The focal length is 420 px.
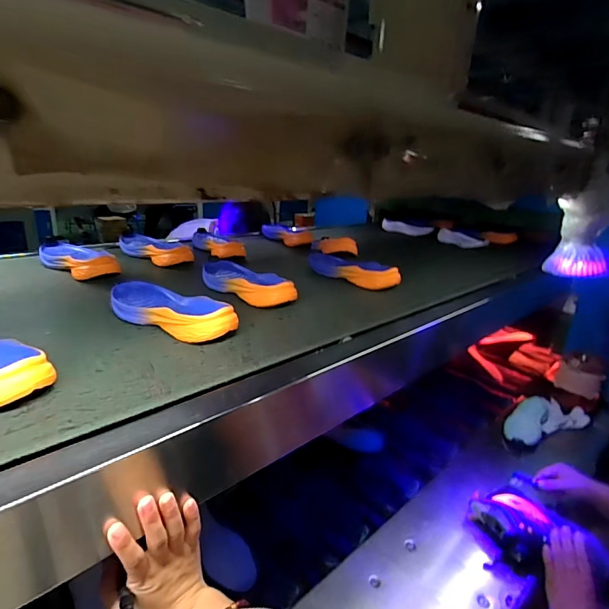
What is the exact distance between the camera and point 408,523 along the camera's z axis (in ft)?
2.797

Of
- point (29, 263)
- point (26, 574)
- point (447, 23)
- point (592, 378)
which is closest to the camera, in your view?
point (26, 574)

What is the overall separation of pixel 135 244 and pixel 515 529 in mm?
1033

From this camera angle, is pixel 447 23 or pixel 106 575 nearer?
pixel 106 575

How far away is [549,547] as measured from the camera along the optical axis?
74.6 centimetres

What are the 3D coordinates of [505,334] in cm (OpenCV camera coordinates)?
(88.7, 13.0, 183.1)

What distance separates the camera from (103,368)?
0.483 meters

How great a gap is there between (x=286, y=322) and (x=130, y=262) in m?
0.489

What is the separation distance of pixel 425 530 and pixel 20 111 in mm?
915

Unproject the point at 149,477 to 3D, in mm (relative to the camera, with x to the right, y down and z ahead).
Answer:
(-205, 229, 551)

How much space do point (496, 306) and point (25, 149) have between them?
4.420 feet

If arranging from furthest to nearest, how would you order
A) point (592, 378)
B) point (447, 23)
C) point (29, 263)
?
point (592, 378), point (447, 23), point (29, 263)

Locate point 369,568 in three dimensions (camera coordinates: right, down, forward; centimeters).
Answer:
(11.5, 46.7, 73.6)

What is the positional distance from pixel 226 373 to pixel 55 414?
177 millimetres

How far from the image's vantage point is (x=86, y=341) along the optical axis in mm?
552

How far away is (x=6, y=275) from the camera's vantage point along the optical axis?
31.71 inches

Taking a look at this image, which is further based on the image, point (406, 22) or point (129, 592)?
point (406, 22)

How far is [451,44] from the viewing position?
3.393 ft

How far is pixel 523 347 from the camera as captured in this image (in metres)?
1.764

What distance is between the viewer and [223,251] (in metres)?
1.024

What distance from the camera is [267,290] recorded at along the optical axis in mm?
710

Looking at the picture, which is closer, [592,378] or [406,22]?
[406,22]

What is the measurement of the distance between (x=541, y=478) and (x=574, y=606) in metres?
0.255
